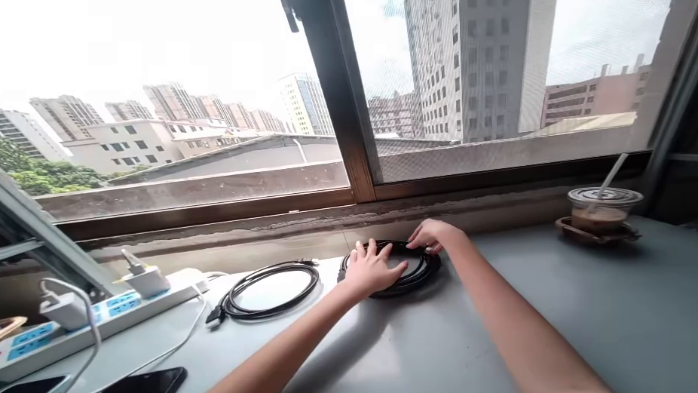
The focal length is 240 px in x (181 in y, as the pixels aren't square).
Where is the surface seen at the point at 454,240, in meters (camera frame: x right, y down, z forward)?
(0.139, 0.078, 0.286)

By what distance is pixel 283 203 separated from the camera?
660mm

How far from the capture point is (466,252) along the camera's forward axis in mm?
262

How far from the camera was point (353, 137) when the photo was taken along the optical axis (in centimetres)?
47.3

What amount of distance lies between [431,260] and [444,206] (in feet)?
0.628

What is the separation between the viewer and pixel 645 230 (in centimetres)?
35.5

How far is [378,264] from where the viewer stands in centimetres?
34.4

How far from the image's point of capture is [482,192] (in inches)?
19.34

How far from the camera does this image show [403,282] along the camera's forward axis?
0.325m

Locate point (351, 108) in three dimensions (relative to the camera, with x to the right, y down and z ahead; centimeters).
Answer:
(1.1, -20.5, 45.8)

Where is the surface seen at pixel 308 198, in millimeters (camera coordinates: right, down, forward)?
(-96, 13, 651)

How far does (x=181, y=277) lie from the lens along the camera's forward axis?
499mm

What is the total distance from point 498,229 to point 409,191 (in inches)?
9.55

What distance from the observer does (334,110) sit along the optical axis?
0.458m

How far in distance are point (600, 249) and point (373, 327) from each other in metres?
0.441
